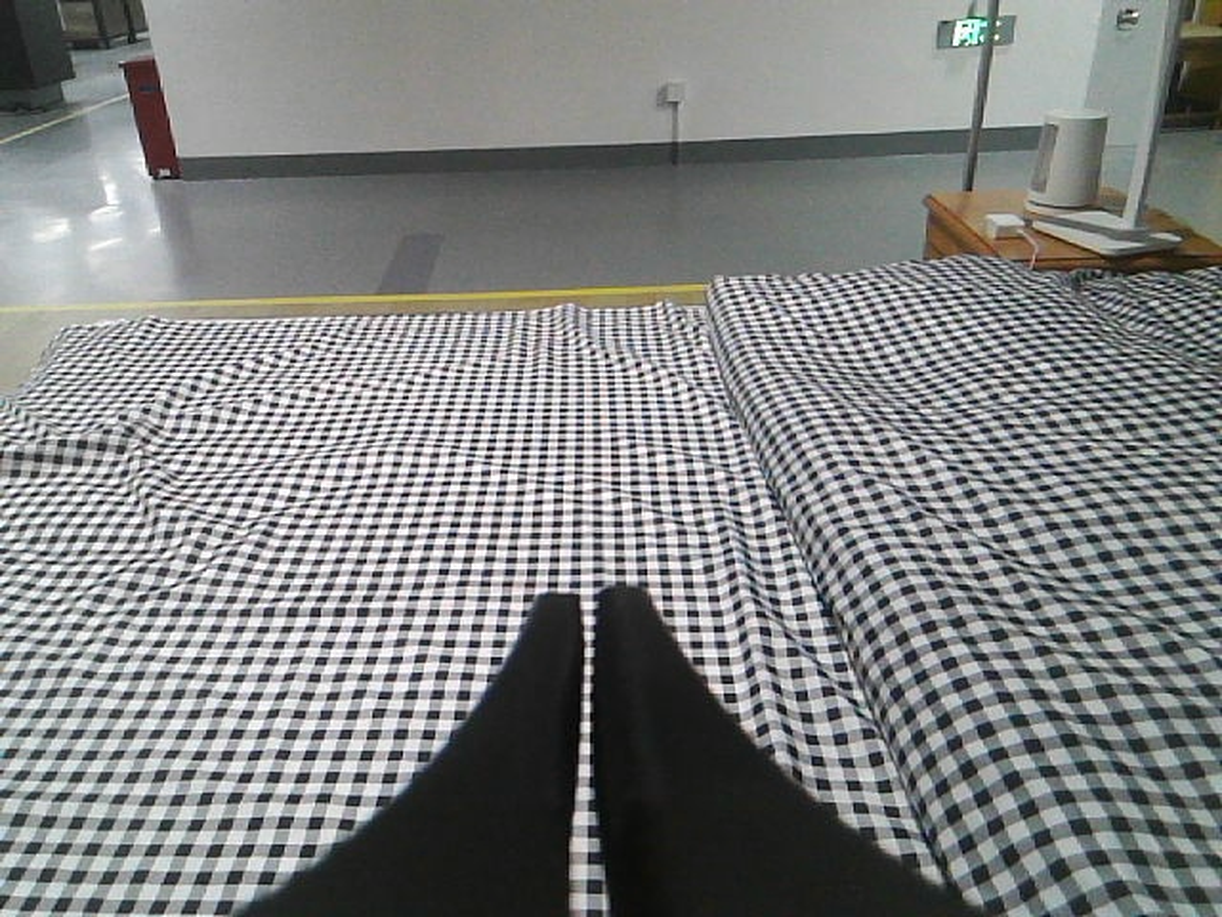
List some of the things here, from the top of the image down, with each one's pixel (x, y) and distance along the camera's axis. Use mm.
1. white cylindrical device: [1068, 167]; 1886 mm
2. wooden table: [955, 218]; 1954 mm
3. black and white checkered tablecloth: [999, 484]; 862 mm
4. black and white checkered tablecloth: [254, 575]; 900 mm

